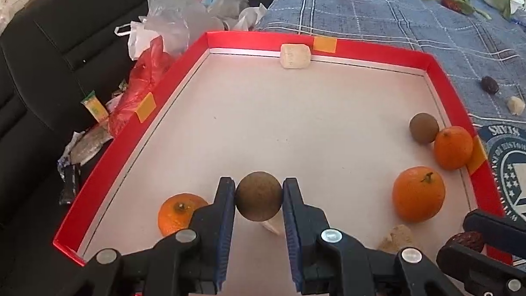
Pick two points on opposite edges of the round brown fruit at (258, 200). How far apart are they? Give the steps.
Actual size: about 2.2 cm
Edge pixels: (258, 171), (258, 221)
Apparent size = 221 - 171 = 50 px
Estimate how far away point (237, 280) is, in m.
0.119
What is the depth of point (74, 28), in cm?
70.9
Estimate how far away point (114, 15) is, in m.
0.825
